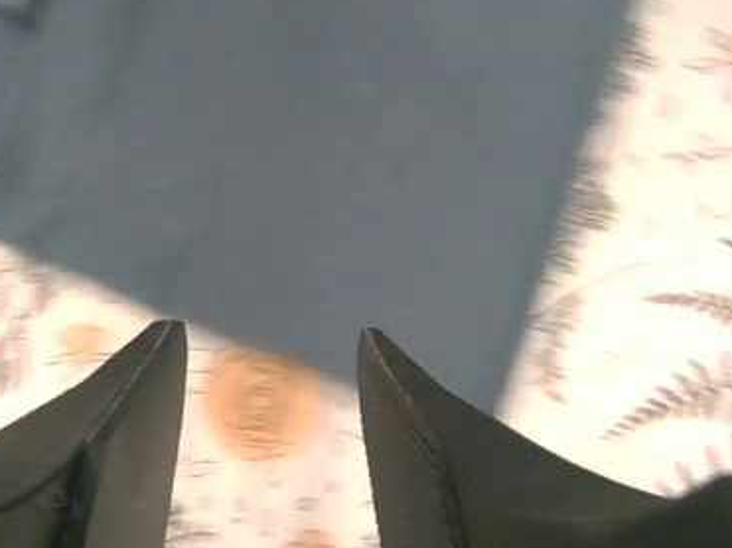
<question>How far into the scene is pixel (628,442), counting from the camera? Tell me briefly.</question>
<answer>0.241 metres or so.</answer>
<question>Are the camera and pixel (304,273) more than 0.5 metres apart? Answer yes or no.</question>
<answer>no</answer>
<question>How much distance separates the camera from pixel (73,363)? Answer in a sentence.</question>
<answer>That's 0.269 metres.</answer>
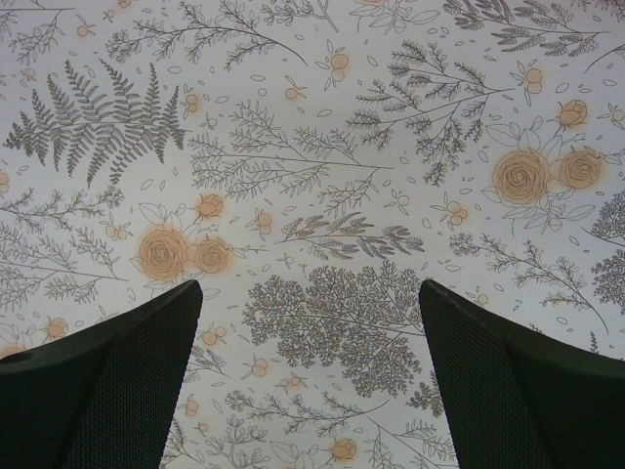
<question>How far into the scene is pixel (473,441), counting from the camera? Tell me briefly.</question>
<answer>0.100 metres or so.</answer>
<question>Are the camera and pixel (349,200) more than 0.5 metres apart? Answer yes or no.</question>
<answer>no</answer>
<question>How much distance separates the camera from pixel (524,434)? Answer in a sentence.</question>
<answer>That's 0.075 metres.</answer>
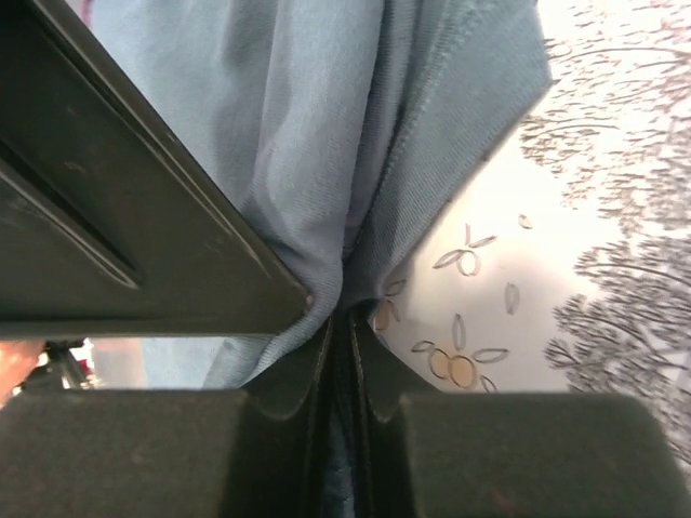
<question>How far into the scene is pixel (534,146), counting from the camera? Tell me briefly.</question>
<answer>0.097 metres or so.</answer>
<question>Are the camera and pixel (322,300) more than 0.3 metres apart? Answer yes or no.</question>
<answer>no</answer>
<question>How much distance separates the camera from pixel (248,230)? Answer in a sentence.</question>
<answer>That's 0.090 metres.</answer>
